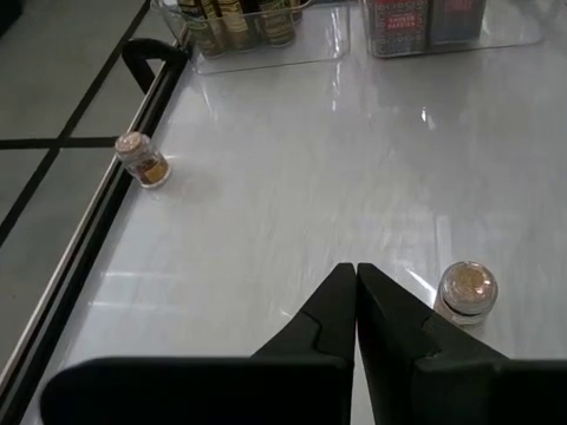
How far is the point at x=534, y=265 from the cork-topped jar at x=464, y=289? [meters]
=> roughly 0.104 m
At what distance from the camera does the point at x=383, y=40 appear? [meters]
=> roughly 0.468 m
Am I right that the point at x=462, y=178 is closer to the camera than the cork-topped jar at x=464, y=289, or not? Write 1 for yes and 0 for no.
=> 0
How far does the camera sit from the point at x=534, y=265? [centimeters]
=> roughly 30.4 cm
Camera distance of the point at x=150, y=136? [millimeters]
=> roughly 516 mm
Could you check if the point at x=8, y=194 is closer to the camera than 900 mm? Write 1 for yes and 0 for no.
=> 0
